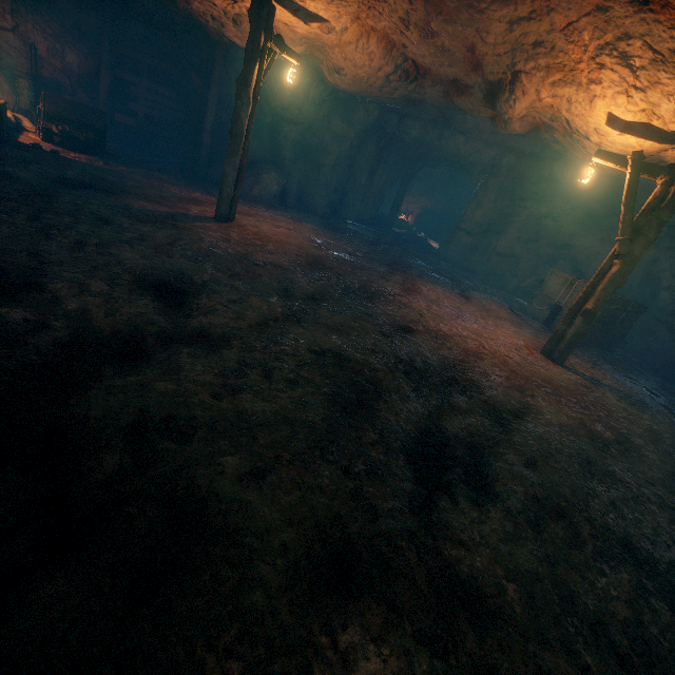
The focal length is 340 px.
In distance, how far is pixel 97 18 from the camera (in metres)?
11.4

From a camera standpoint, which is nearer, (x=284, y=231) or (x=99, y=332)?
(x=99, y=332)

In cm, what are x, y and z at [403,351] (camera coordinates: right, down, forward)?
(103, 22, 530)

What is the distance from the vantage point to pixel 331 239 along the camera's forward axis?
11.3m

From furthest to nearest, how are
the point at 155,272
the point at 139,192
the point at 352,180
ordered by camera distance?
the point at 352,180, the point at 139,192, the point at 155,272

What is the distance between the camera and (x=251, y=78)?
24.4 feet

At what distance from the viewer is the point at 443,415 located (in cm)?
428

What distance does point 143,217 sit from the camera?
6504 millimetres

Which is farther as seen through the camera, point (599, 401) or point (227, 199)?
point (227, 199)

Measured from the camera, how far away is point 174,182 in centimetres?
1094

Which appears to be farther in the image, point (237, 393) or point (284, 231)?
point (284, 231)

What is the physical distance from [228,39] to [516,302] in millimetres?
13197

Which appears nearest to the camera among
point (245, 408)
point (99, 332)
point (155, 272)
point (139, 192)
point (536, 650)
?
point (536, 650)

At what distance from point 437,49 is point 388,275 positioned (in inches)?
203

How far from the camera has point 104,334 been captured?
3.36 m

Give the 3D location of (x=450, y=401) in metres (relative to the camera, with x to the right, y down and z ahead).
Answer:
(1.57, 0.88, 4.66)

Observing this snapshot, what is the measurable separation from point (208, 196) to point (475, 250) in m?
11.8

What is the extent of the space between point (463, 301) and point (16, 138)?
13.1 metres

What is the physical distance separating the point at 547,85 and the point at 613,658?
9.10 metres

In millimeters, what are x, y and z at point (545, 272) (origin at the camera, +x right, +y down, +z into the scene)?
(8959, -2790, 14516)

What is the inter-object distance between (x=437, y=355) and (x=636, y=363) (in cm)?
942

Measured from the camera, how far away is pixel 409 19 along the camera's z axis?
23.0ft

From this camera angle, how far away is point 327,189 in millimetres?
17422
